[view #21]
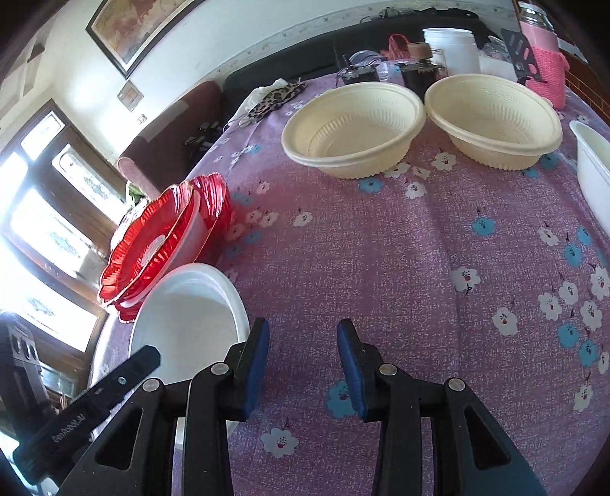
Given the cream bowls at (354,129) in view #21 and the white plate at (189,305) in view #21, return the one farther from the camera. the cream bowls
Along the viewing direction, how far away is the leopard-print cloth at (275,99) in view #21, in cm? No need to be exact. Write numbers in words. forty-four centimetres
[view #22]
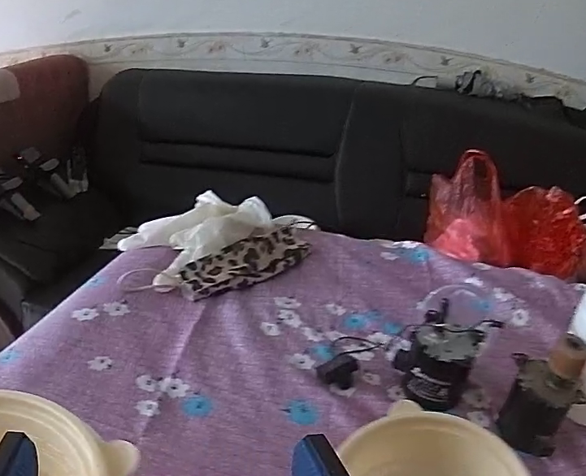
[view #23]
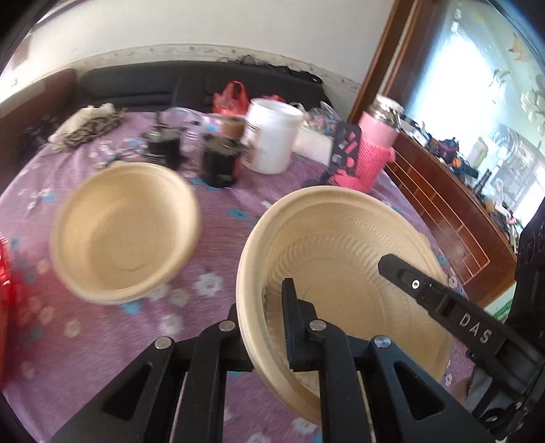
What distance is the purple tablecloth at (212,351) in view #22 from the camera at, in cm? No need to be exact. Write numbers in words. forty-five centimetres
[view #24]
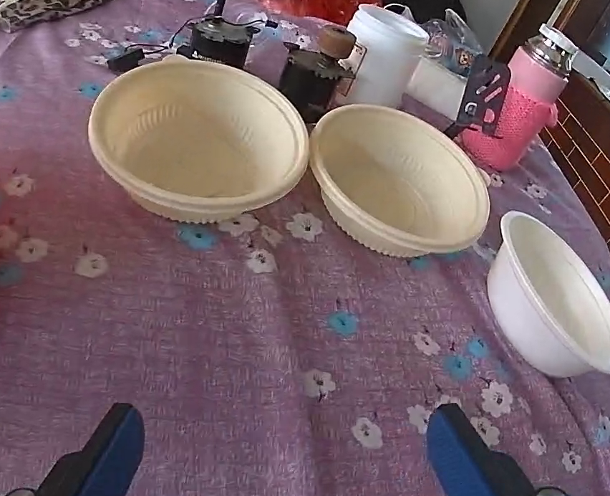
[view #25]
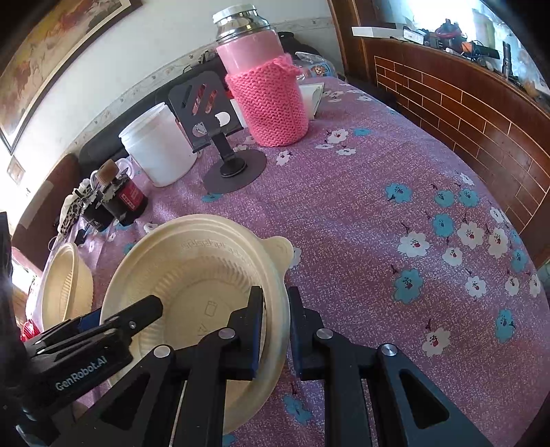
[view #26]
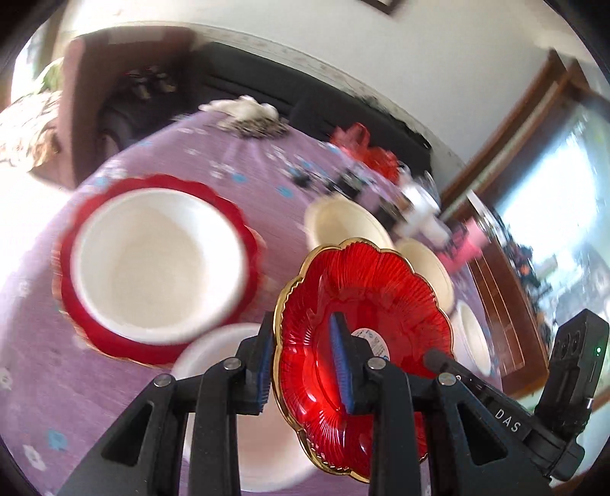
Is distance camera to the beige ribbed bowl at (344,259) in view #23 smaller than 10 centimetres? nope
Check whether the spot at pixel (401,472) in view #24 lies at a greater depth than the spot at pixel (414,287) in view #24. nope
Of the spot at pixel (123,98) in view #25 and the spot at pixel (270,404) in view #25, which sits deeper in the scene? the spot at pixel (123,98) in view #25
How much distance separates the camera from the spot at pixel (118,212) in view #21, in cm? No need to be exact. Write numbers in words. two hundred forty-five centimetres
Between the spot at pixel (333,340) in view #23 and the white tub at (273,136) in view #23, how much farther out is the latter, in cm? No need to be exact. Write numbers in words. twenty-two centimetres
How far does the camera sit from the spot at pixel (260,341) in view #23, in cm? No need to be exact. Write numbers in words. seven centimetres
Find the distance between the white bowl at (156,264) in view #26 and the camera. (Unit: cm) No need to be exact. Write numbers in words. twenty-one centimetres
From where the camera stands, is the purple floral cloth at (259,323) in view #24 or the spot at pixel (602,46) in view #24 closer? the purple floral cloth at (259,323) in view #24
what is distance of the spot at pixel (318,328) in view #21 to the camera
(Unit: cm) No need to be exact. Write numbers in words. fifteen centimetres
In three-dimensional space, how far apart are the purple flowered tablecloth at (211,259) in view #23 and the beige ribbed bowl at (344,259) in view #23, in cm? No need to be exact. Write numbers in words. twelve centimetres
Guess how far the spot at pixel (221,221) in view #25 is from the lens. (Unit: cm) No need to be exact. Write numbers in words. thirteen centimetres
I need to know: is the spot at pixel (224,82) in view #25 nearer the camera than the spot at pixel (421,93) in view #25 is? yep
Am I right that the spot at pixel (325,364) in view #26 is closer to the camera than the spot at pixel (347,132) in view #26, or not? yep
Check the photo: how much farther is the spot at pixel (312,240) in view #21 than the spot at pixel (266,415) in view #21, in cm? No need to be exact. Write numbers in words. six centimetres
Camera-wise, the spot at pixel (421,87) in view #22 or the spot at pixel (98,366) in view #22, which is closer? the spot at pixel (98,366) in view #22
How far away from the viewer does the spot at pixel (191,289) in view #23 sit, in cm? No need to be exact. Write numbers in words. seventeen centimetres
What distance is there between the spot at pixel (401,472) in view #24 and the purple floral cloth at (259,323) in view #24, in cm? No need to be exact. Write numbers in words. twelve centimetres
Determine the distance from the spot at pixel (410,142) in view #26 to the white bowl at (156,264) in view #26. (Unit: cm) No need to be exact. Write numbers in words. one hundred sixty-two centimetres
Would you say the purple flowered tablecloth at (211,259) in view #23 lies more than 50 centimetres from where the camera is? nope
